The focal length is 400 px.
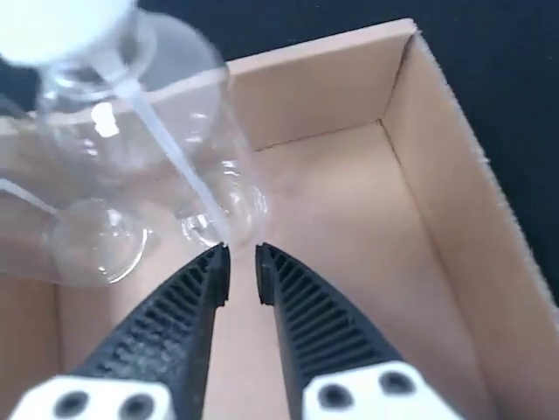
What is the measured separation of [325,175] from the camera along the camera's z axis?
0.156 metres

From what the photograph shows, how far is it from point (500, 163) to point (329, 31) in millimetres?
93

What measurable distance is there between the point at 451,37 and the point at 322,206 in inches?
3.88

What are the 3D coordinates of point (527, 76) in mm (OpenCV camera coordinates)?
(108, -54, 169)

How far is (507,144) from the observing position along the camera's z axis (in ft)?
0.529

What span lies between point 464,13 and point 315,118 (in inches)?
3.59

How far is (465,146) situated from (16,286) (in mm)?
147

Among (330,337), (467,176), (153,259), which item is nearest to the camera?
(330,337)

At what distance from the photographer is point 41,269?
0.466 feet

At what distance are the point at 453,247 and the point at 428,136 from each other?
38 millimetres

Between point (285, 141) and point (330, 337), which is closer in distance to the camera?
point (330, 337)

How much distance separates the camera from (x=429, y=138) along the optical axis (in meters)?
0.131

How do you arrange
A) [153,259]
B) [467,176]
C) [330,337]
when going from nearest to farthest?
[330,337] < [467,176] < [153,259]

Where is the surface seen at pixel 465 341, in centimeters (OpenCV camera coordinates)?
(6.6, 4.7, 13.7)

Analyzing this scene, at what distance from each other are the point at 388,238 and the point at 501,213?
4.8 cm

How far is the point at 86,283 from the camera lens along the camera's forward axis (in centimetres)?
15.3

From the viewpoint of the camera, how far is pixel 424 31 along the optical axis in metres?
0.178

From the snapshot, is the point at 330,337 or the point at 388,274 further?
the point at 388,274

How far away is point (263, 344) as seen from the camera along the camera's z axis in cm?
14.2

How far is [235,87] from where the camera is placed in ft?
0.418

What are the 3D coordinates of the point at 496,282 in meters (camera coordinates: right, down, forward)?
(0.064, 0.022, 0.114)

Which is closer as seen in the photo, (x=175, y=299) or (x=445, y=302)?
(x=175, y=299)

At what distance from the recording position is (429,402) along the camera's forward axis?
71 mm
